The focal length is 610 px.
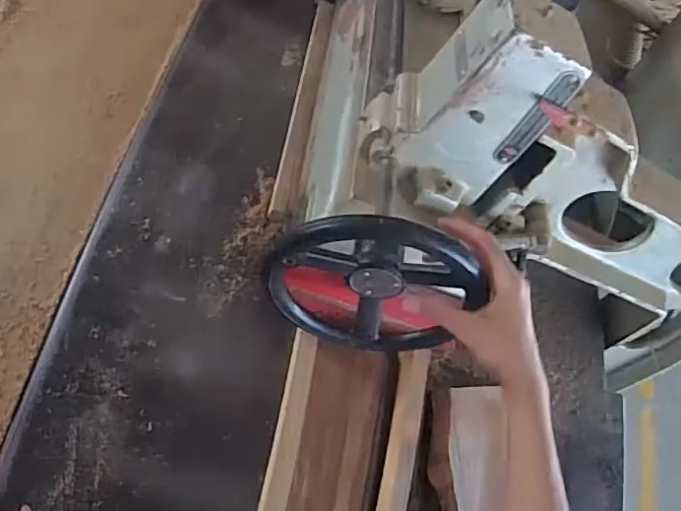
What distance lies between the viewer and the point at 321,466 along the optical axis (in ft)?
2.20

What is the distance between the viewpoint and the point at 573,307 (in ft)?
3.25

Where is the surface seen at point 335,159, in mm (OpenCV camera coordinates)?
(-6, -118, 745)

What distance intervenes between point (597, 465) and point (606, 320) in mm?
263

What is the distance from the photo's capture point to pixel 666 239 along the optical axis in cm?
80.0

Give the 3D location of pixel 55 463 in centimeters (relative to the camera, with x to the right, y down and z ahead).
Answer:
(-29.3, 22.7, 56.6)

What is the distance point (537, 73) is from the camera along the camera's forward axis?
0.57m

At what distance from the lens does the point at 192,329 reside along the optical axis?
2.335ft

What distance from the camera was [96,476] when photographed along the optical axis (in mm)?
578

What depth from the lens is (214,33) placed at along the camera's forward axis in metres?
0.98

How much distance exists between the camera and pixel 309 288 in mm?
730

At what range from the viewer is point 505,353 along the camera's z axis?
20.74 inches

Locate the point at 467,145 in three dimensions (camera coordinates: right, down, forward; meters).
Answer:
(0.143, -0.120, 0.658)
